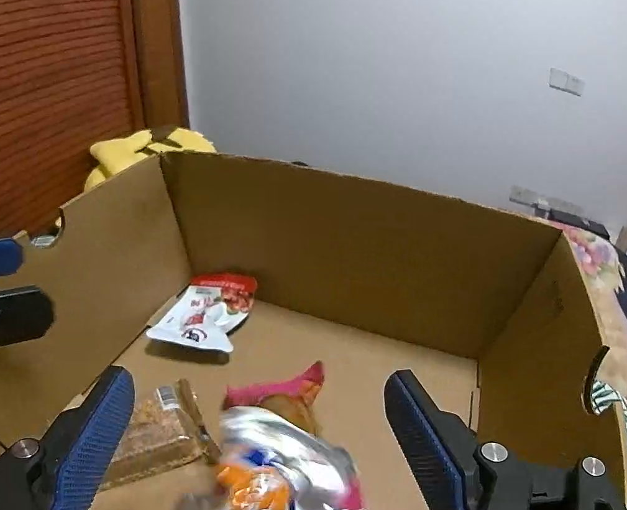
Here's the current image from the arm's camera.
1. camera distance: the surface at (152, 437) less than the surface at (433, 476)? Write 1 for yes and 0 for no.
0
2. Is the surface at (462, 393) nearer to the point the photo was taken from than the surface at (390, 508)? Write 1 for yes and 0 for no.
0
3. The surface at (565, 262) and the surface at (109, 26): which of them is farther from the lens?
surface at (109, 26)
